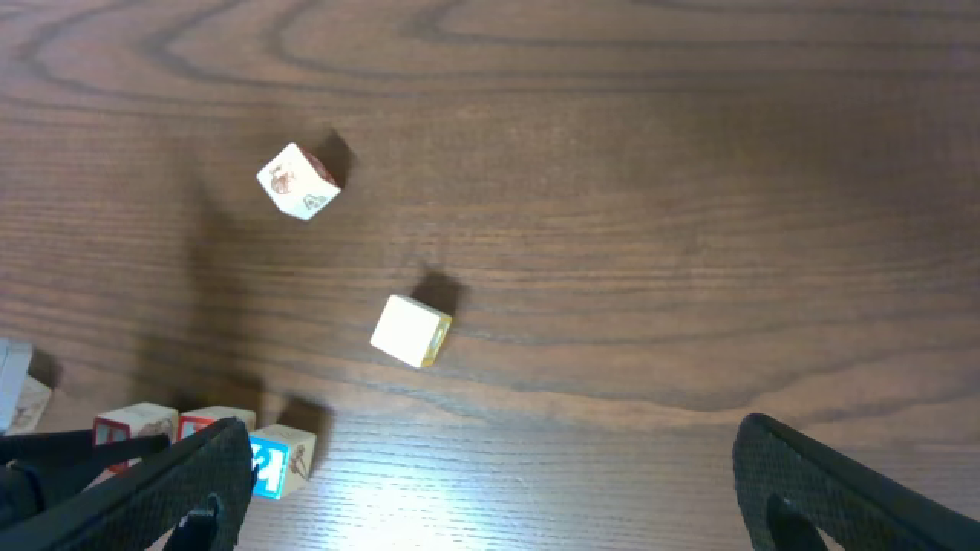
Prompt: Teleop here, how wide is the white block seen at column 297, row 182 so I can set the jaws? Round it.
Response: 0.04 metres.

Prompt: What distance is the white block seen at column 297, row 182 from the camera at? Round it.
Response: 0.29 metres.

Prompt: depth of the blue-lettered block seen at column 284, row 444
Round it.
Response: 0.27 metres.

